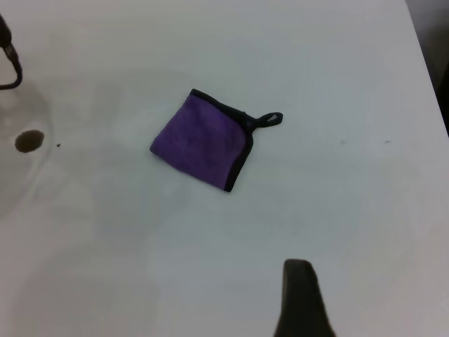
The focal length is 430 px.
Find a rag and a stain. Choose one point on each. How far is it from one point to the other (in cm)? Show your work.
Rag: pixel (200, 144), depth ~ 54.8 cm
Stain: pixel (29, 141), depth ~ 55.5 cm
Difference across the image ~ 22.0 cm
Depth difference = 55.5 - 54.8 = 0.7 cm
Distance = sqrt(difference across the image**2 + depth difference**2) = sqrt(22.0**2 + 0.7**2) = 22.0 cm
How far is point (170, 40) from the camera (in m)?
0.657
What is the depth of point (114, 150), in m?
0.551
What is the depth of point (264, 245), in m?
0.491
